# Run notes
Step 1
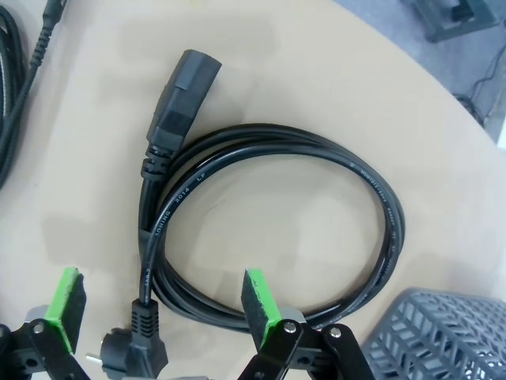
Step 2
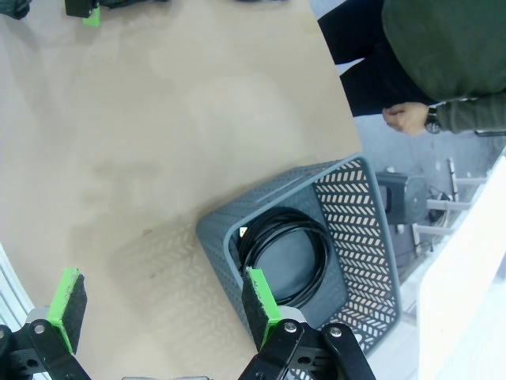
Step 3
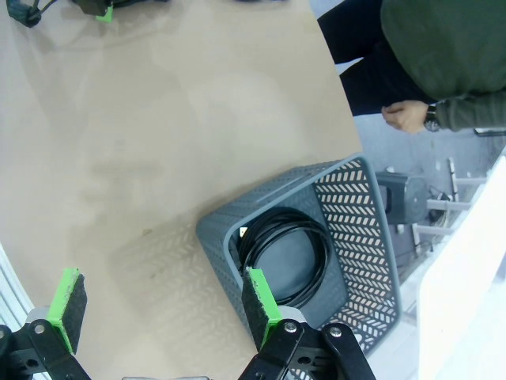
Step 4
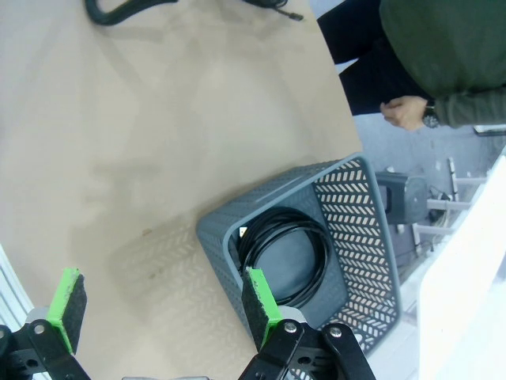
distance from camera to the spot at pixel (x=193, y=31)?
0.369 metres
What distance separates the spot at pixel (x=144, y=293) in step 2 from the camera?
0.364 metres
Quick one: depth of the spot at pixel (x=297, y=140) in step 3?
0.369 metres
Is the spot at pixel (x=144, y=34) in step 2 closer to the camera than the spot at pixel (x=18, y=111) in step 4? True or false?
False
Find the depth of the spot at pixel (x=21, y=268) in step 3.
0.324 metres
